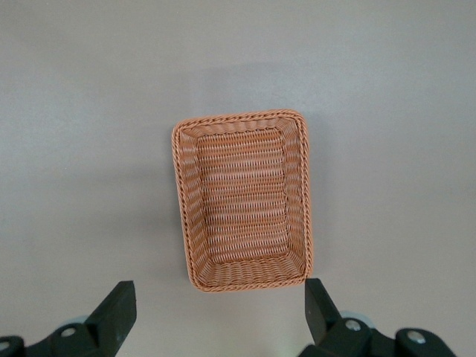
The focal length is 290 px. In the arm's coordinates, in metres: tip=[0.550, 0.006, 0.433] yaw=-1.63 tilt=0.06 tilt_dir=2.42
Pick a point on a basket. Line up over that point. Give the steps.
Basket: pixel (242, 163)
Spot straight below the gripper: (240, 174)
Gap right in the image ≈ 0.005 m
Gap up in the image ≈ 0.021 m
Image right, in the arm's axes = (cos(yaw), sin(yaw)) = (cos(-1.63), sin(-1.63)) = (-0.059, -0.998)
Image up, in the arm's axes = (-sin(yaw), cos(yaw)) = (0.998, -0.059)
Move = gap right × image right + gap up × image up = 0.005 × (-0.059, -0.998) + 0.021 × (0.998, -0.059) = (0.021, -0.006) m
Goal = tip + move = (0.550, 0.006) + (0.021, -0.006) = (0.571, 0.000) m
Length of the move = √(0.021² + (-0.006)²) = 0.022 m
Lined up before moving (within 0.02 m)? 0.022 ≥ 0.02, so no
